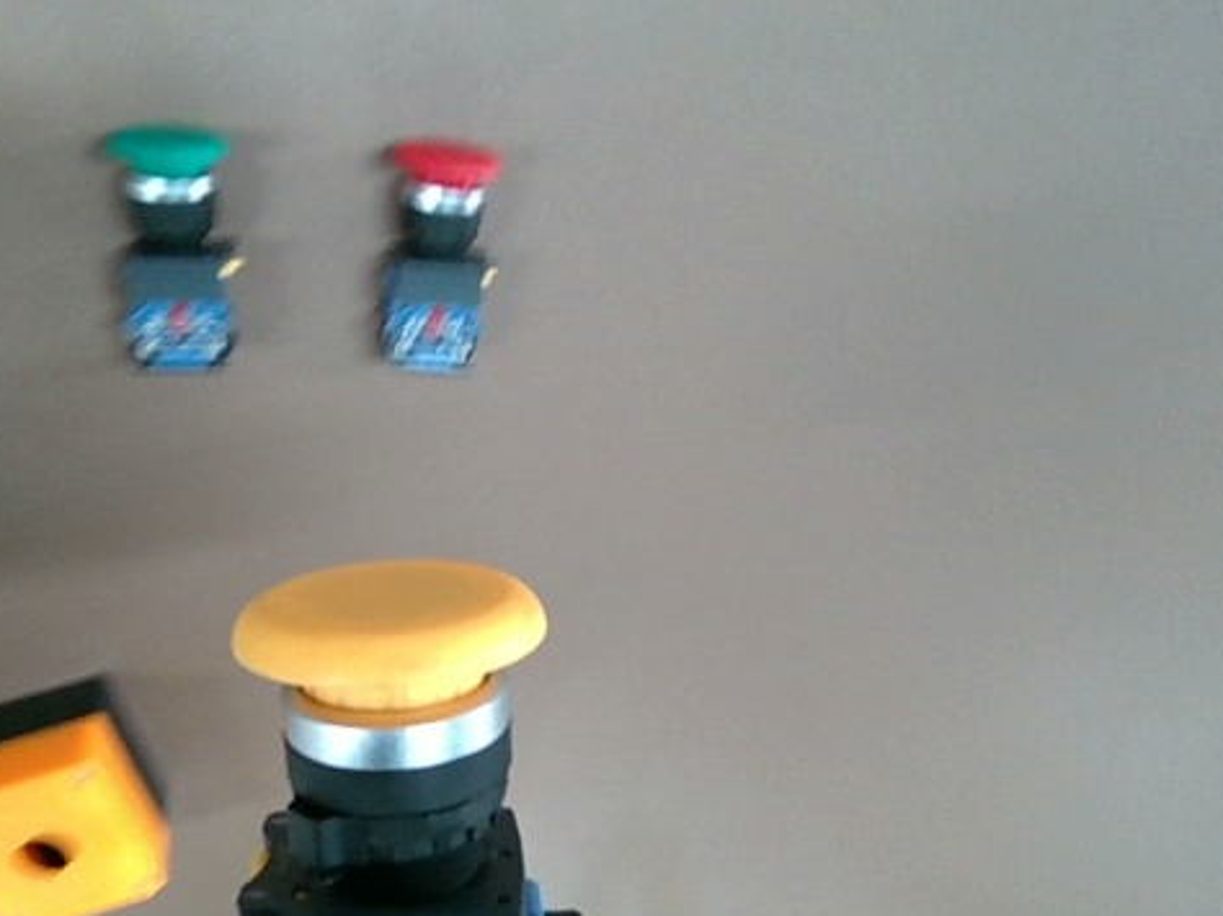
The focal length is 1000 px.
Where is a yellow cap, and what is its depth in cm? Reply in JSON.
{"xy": [401, 633], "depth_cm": 12.5}
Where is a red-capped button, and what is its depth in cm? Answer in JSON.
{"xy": [434, 161], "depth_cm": 34.9}
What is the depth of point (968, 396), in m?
0.47
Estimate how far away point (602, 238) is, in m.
0.39
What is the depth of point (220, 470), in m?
0.41
